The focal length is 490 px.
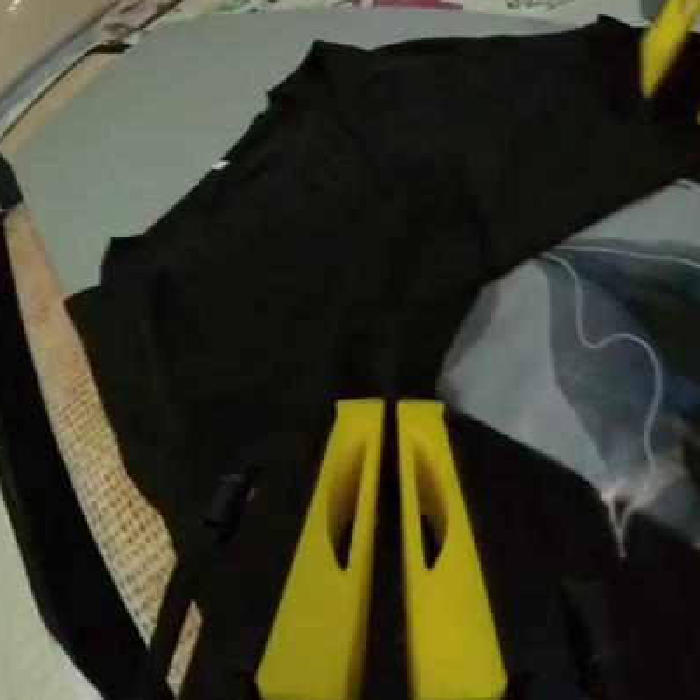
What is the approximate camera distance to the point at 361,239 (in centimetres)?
28.8

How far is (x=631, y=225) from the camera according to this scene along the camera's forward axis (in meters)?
0.23

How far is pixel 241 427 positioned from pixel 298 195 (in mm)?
171

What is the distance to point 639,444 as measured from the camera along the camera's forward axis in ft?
0.56

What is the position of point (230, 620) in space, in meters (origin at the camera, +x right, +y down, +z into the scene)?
(-0.019, 0.041, 0.067)

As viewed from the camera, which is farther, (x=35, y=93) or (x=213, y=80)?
(x=35, y=93)

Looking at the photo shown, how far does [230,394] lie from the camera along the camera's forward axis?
26.7 cm

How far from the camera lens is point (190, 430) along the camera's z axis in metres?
0.26

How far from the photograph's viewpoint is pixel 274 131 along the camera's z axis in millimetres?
401

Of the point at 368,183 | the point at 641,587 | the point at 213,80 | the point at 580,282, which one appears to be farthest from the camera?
the point at 213,80

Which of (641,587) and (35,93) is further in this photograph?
(35,93)

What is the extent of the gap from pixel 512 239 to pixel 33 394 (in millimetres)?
369

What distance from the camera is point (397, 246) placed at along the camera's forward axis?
27.3cm

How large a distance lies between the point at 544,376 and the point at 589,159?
0.483ft

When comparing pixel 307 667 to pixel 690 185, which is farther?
pixel 690 185

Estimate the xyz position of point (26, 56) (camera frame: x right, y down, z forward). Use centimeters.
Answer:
(-109.8, -100.6, 130.1)

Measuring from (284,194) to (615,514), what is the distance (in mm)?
291

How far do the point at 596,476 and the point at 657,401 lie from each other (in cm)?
4.2

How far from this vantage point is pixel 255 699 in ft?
0.19

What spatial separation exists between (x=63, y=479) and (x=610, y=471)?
0.32 m

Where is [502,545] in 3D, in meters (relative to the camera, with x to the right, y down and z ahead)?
(0.026, 0.034, 0.078)

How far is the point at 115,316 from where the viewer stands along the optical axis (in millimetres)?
339

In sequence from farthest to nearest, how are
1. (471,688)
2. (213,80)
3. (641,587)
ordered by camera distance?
1. (213,80)
2. (641,587)
3. (471,688)
